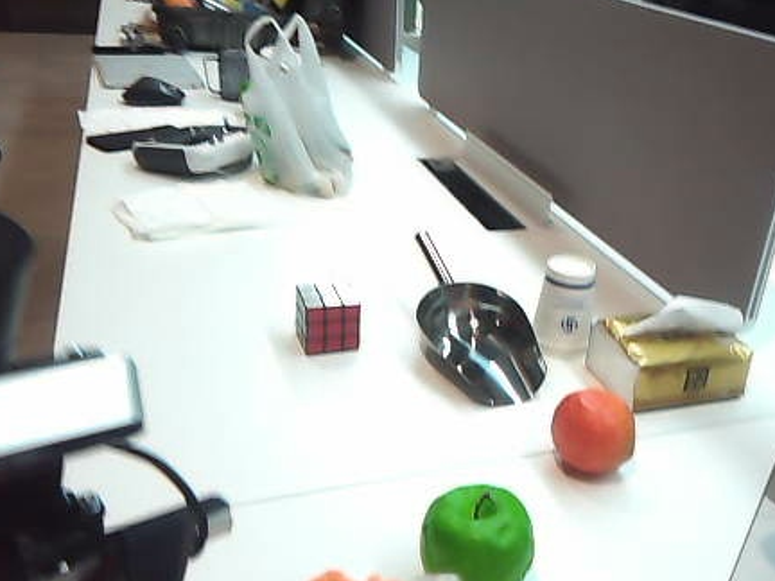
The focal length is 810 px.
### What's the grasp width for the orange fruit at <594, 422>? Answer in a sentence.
Side to side, the width of the orange fruit at <594, 422> is about 7.0 centimetres.

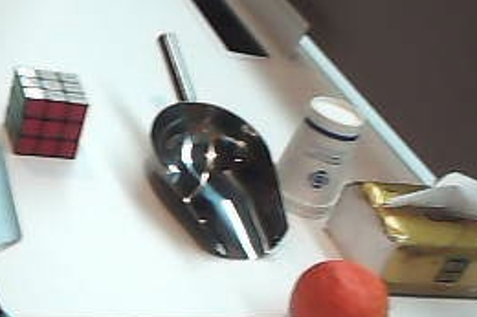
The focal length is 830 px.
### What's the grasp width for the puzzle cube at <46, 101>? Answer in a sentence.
Side to side, the width of the puzzle cube at <46, 101> is about 6.8 centimetres.

